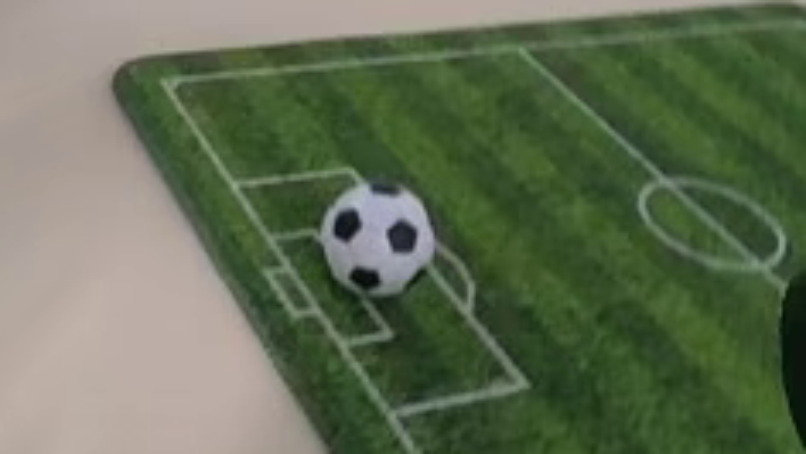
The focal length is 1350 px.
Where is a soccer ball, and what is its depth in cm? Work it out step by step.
Pixel: (380, 240)
Opposite edges: (336, 278), (416, 198)
Span in the image = √((416 - 336)² + (278 - 198)²) = 113 px
True span ≈ 2.2 cm
Distance from the camera = focal length · true span / span in the image = 1350 · 2.2 / 113 = 26.3 cm
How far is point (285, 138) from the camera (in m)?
0.317
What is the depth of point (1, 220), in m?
0.281
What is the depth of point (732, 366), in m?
0.264
